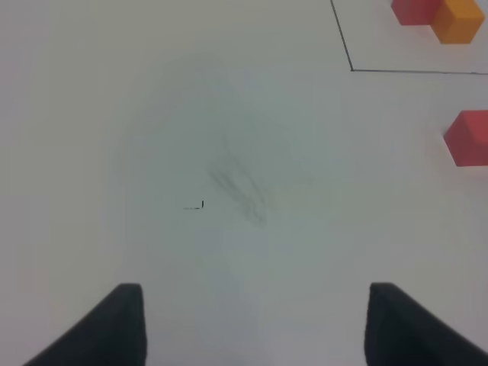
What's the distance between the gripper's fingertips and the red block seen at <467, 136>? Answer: ~408 mm
